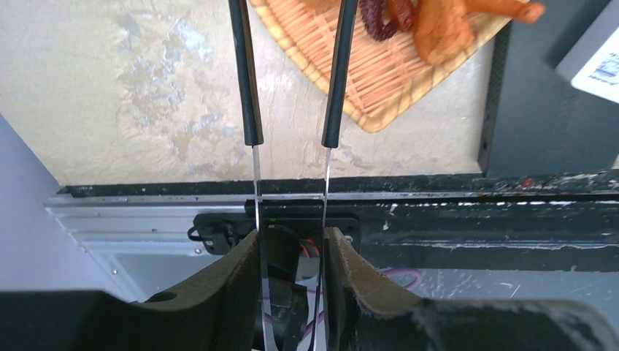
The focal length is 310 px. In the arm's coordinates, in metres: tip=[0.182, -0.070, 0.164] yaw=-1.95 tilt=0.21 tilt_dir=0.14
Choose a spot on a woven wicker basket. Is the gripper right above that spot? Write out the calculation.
Woven wicker basket: pixel (392, 80)
Where the gripper would land: (322, 94)
Gap right in the image ≈ 0.053 m
Gap up in the image ≈ 0.026 m
Image right, in the arm's axes = (cos(yaw), sin(yaw)) = (cos(-1.95), sin(-1.95)) = (-0.370, -0.929)
Image up, in the arm's axes = (-sin(yaw), cos(yaw)) = (0.929, -0.370)
Move = gap right · image right + gap up · image up = 0.053 · (-0.370, -0.929) + 0.026 · (0.929, -0.370) = (0.005, -0.059) m
Target = tip + move = (0.182, -0.070) + (0.005, -0.059) = (0.187, -0.129) m
Length of the move = √(0.005² + (-0.059)²) = 0.059 m
Lined up (within 0.02 m)? 0.059 ≥ 0.02, so no
